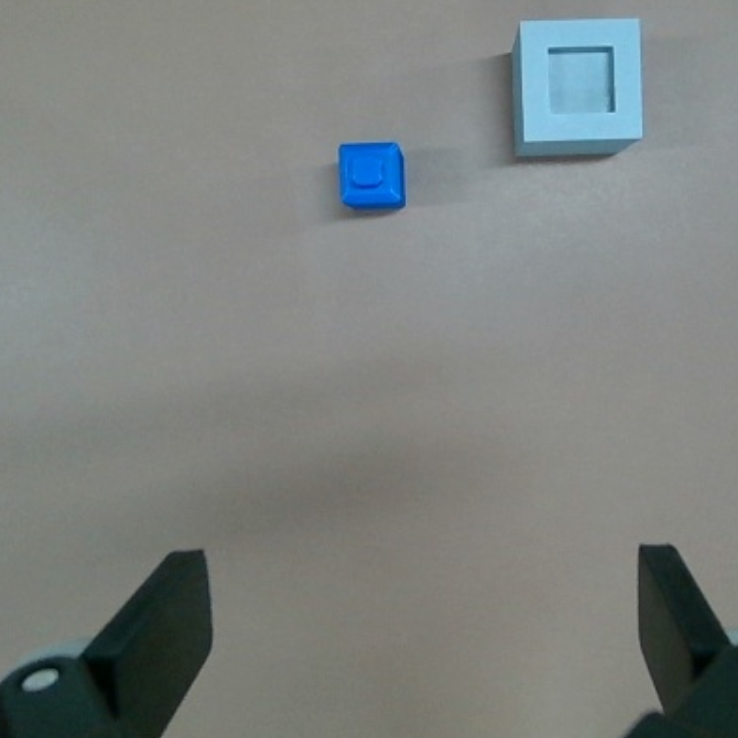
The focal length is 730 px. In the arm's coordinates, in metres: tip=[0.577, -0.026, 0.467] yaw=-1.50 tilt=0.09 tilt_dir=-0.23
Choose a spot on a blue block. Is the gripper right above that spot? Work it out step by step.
Blue block: at (369, 166)
Going straight down, the gripper lands at: (454, 331)
Gap right in the image ≈ -0.062 m
Gap up in the image ≈ 0.134 m
Image right, in the arm's axes = (cos(yaw), sin(yaw)) = (cos(-1.50), sin(-1.50)) = (0.071, -0.997)
Image up, in the arm's axes = (-sin(yaw), cos(yaw)) = (0.997, 0.071)
Move = gap right * image right + gap up * image up = -0.062 * (0.071, -0.997) + 0.134 * (0.997, 0.071) = (0.129, 0.071) m
New position = tip + move = (0.577, -0.026) + (0.129, 0.071) = (0.706, 0.045) m
Length of the move = sqrt(0.129^2 + 0.071^2) = 0.147 m
Lined up (within 0.02 m)? 0.147 >= 0.02, so no
